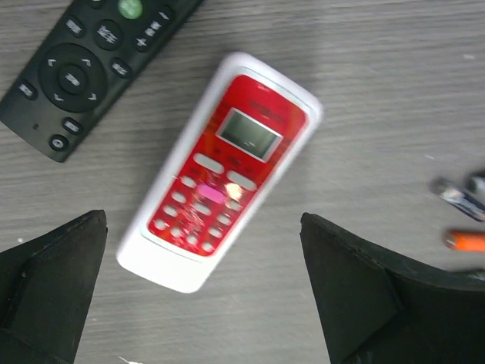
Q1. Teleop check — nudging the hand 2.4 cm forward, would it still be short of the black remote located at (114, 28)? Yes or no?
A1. Yes

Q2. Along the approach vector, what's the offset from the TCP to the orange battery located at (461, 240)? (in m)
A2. Roughly 0.018 m

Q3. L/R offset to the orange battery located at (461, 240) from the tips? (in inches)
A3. 6.2 in to the right

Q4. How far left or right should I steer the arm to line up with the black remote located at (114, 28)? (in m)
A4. 0.036 m to the left

